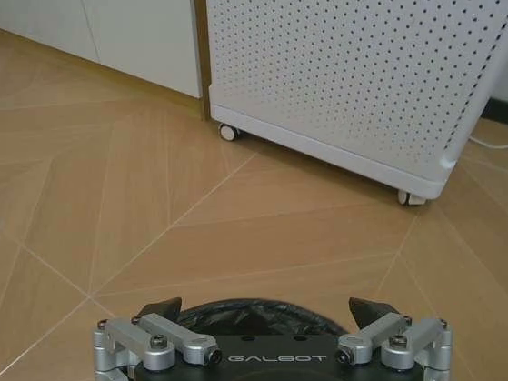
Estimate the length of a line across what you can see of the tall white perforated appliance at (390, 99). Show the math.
Real size ≈ 56.9 cm
Edges: (211, 99), (487, 99)
Apparent size = 487 - 211 = 276 px
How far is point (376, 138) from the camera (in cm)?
68.0
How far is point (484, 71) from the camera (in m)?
0.522
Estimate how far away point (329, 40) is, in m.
0.620
